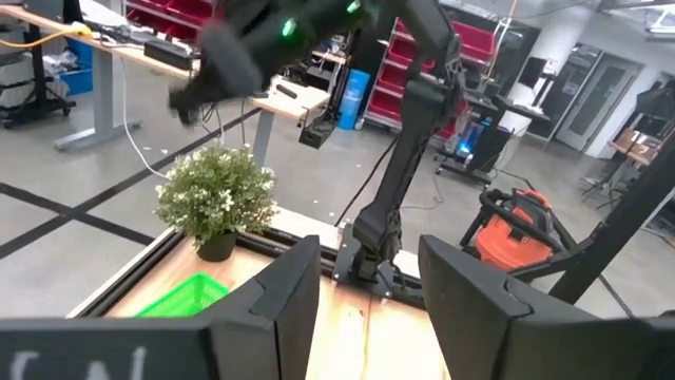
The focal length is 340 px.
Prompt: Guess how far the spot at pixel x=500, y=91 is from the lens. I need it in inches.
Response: Close to 158.8 inches.

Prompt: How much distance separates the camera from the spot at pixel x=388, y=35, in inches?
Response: Maybe 158.6 inches.

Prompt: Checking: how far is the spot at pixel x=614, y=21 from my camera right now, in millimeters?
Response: 4479 millimeters or so.

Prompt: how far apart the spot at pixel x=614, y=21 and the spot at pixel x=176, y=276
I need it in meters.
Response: Somewhere around 6.025 meters.

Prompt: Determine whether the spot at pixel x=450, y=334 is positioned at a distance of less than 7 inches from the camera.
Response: Yes.

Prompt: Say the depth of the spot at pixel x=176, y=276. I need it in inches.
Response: Close to 23.1 inches.

